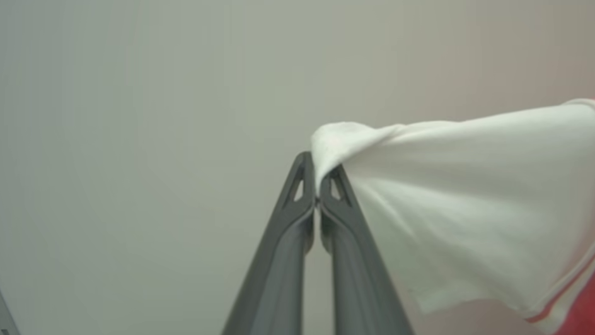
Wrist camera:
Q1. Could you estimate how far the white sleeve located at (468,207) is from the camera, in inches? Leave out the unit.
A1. 4.5

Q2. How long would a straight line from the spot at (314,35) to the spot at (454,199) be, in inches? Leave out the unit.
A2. 6.8

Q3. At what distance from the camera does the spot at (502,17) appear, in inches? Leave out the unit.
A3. 8.8

